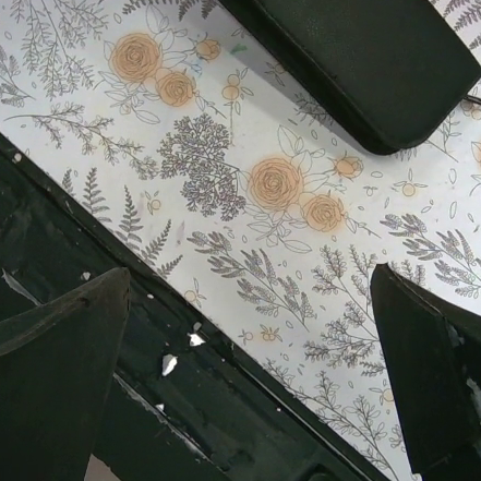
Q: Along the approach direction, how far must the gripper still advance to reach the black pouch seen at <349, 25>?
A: 19.5cm ahead.
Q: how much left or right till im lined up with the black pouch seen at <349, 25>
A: Estimate: 6.2cm right.
